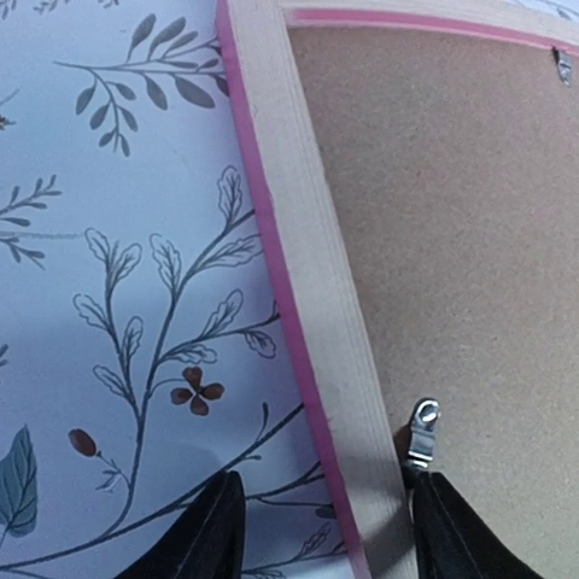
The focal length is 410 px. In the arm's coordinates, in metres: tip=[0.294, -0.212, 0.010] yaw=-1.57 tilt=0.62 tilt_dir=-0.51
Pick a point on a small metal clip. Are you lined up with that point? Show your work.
Small metal clip: at (563, 59)
Where the gripper would land if lowered straight down: (329, 491)
Offset right in the image ≈ 0.103 m
Offset up in the image ≈ 0.147 m
Image right, in the arm's axes = (cos(yaw), sin(yaw)) = (cos(-1.57), sin(-1.57)) = (0.001, -1.000)
Image up, in the arm's axes = (-sin(yaw), cos(yaw)) = (1.000, 0.001)
Move = offset right × image right + offset up × image up = 0.103 × (0.001, -1.000) + 0.147 × (1.000, 0.001) = (0.147, -0.103) m
Goal = tip + move = (0.294, -0.212) + (0.147, -0.103) = (0.441, -0.315) m
Length of the move = √(0.147² + (-0.103)²) = 0.179 m
Lined up (within 0.02 m)? 0.179 ≥ 0.02, so no
